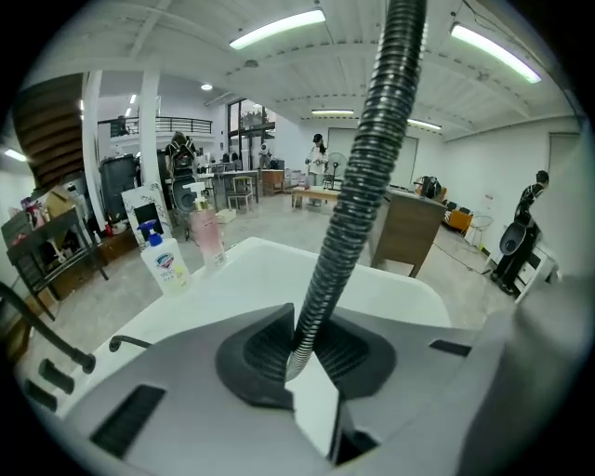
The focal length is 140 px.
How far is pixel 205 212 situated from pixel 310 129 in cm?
607.7

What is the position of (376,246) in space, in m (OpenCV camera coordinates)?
(0.688, 0.085, 1.131)

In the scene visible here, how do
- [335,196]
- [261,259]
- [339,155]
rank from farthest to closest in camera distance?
[339,155], [335,196], [261,259]

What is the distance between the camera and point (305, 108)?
11.338 feet

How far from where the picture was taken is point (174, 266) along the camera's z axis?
255 mm

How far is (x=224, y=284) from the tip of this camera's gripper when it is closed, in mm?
368

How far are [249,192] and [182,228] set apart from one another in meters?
1.303

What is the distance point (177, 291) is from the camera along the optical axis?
268 millimetres

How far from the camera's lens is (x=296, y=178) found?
5.136 metres

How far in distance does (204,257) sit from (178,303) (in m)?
0.141

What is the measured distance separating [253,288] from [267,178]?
12.723 ft

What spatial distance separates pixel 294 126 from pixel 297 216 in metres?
4.689

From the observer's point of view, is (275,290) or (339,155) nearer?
(275,290)

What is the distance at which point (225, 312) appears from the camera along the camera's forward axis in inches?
14.99

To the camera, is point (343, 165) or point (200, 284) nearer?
point (200, 284)

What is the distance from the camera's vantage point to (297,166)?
5448 millimetres

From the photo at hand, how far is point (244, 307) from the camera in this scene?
1.489 feet

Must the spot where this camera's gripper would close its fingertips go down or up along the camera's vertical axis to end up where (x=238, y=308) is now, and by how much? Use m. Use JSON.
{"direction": "down", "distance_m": 0.190}

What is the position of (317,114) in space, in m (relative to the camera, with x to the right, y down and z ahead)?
(0.701, -4.326, 3.976)

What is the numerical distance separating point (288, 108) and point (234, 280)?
16.968 ft

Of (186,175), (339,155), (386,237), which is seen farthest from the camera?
(339,155)

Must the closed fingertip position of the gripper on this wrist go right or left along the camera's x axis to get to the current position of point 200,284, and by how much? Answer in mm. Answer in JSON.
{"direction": "left", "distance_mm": 267}

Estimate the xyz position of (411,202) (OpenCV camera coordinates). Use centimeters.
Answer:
(83.1, -25.6, 84.1)

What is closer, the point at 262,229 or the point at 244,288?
the point at 244,288

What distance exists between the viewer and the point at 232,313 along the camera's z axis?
0.406m

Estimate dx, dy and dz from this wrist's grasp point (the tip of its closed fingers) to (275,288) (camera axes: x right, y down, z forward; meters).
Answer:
(-0.095, 0.151, 0.422)

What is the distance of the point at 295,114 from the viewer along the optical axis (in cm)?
404.3
